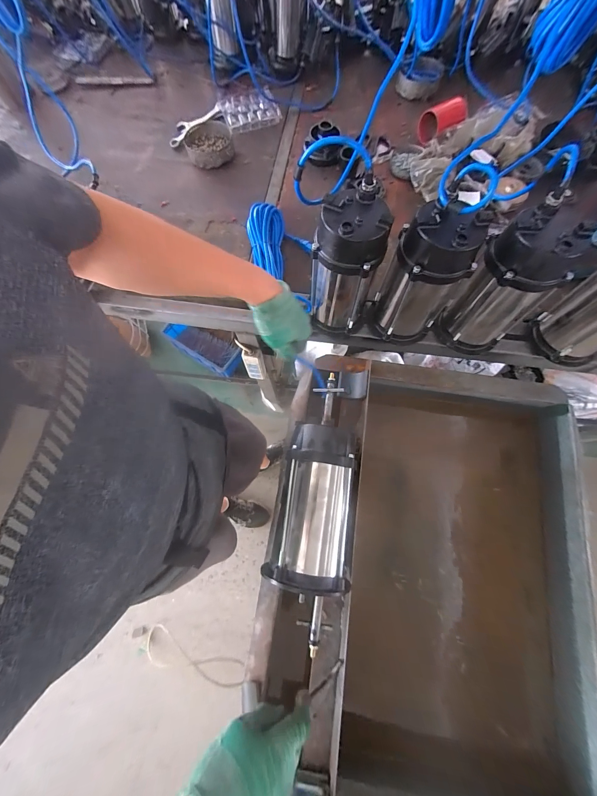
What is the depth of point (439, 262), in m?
0.477
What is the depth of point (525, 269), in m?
0.474
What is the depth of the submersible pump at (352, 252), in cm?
55.7
